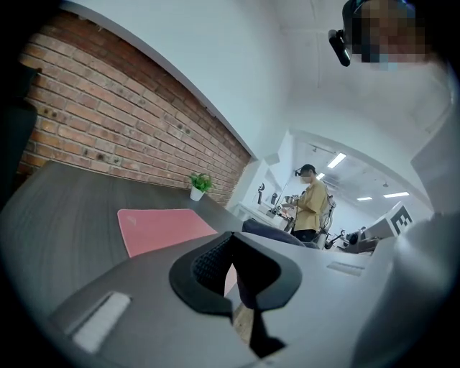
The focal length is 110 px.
Q1. Work out how far the potted plant at pixel x=202, y=183 is from the camera's viewpoint. Measure in centimeters.
A1. approx. 80.4 centimetres

Q2. The potted plant at pixel x=202, y=183 — how wide is it in reality? Measure in centimeters.
A2. approx. 14.5 centimetres

